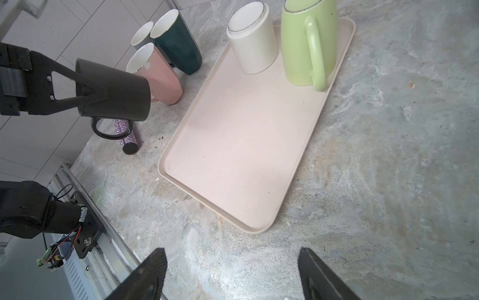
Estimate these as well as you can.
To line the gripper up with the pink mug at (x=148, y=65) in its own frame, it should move 0.165 m left and 0.098 m up.
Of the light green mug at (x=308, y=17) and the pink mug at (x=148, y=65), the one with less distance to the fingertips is the light green mug.
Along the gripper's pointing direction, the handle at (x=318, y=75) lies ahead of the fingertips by 0.198 m.
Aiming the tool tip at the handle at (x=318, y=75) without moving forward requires 0.127 m right and 0.082 m up.
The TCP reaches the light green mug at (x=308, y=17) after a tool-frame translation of 0.101 m right, 0.144 m up and 0.201 m forward.
